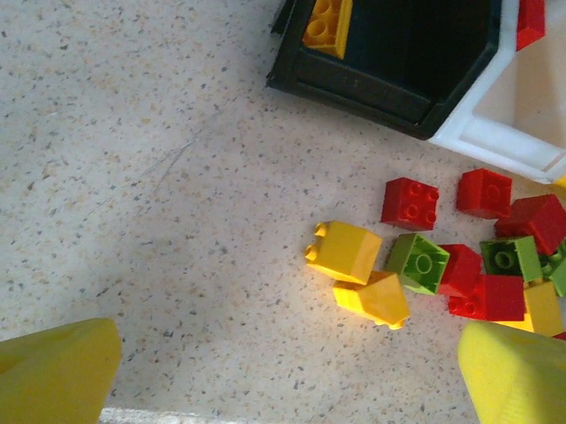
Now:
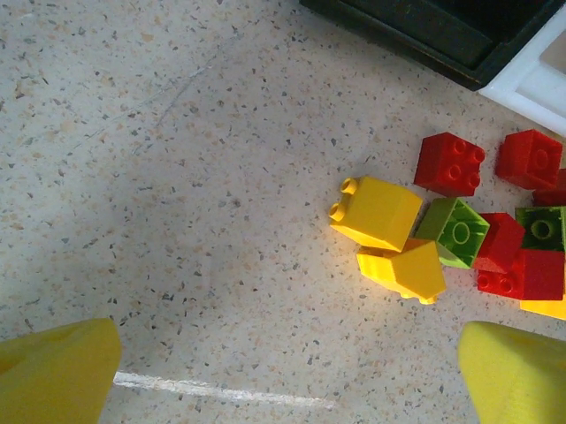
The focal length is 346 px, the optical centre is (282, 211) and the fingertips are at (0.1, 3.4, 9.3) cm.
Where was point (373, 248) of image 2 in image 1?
[346, 282]
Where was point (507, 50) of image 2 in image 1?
[443, 108]
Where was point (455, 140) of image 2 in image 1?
[411, 183]
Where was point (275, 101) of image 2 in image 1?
[253, 162]
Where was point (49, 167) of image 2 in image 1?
[69, 231]
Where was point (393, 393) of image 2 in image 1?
[376, 413]
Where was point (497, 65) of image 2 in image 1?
[438, 120]
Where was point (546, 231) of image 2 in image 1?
[507, 262]
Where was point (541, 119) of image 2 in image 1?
[487, 159]
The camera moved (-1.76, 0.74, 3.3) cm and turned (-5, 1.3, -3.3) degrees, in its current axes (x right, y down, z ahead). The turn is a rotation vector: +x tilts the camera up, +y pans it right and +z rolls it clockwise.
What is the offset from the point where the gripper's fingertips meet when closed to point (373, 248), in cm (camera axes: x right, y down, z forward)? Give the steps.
Match in image 1: (346, 282)
Lens distortion: small
Without the rotation = (346, 282) rotated by (5, -1.3, 3.3) degrees = (334, 254)
Disparity in x = 334 − 373 = -39 px
Pixels from centre = 334 − 282 = 52 px
Depth = (focal length × move right − pixels from centre × move ahead) / disparity = (346 × (-1.76) − 52 × 3.3) / (-39) = (-608.96 − 171.6) / (-39) = -780.56 / (-39) = 20.0 cm
Right of the camera = (x − centre x) × depth / focal length = (373 − 282) × 20.0 / 346 = 5.3 cm
Down from the camera = (y − centre y) × depth / focal length = (248 − 211) × 20.0 / 346 = 2.1 cm
Offset = (right, down, depth) − fingertips = (5.3, 2.1, 20.0) − (0.1, 3.4, 9.3) = (5.2, -1.3, 10.7) cm
Between the fingers? no
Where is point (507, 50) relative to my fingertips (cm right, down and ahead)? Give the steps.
Match in image 1: (443, 108)
Lens distortion: small
Without the rotation = (443, 108) rotated by (5, -1.3, 3.3) degrees = (445, 85)
Disparity in x = 445 − 507 = -62 px
Pixels from centre = 445 − 282 = 163 px
Depth = (focal length × move right − pixels from centre × move ahead) / disparity = (346 × (-1.76) − 163 × 3.3) / (-62) = (-608.96 − 537.9) / (-62) = -1146.86 / (-62) = 18.5 cm
Right of the camera ≈ 12.2 cm
Down from the camera ≈ -8.7 cm
Offset = (right, down, depth) − fingertips = (12.2, -8.7, 18.5) − (0.1, 3.4, 9.3) = (12.1, -12.1, 9.2) cm
Between the fingers? no
